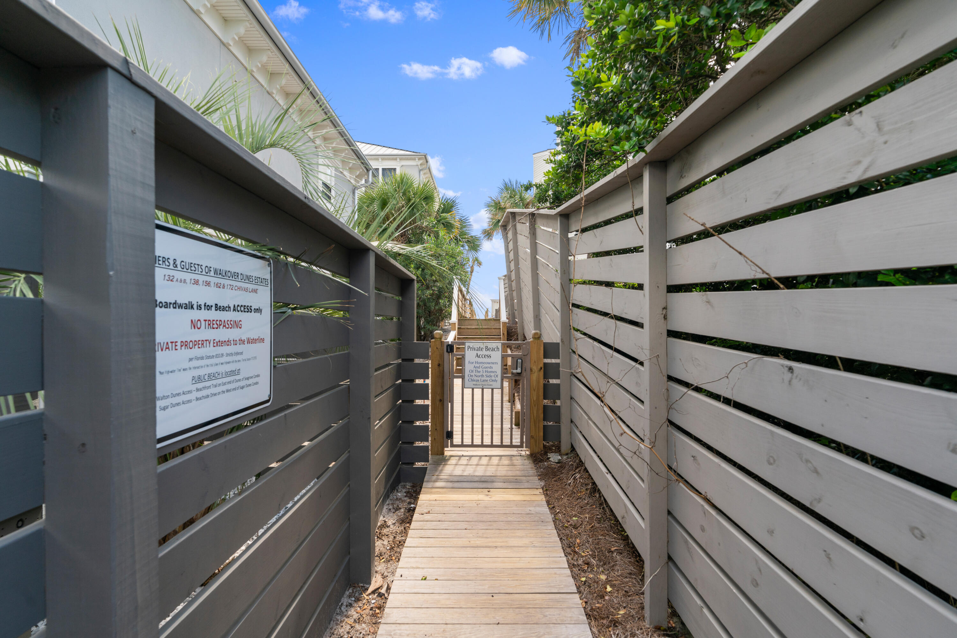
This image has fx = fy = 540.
Report the longest visible dimension of the wooden plank @ <482, 601>. Answer: 1.05 m
What distance is the wooden plank @ <482, 601> from the camera at? Answer: 2.93 m
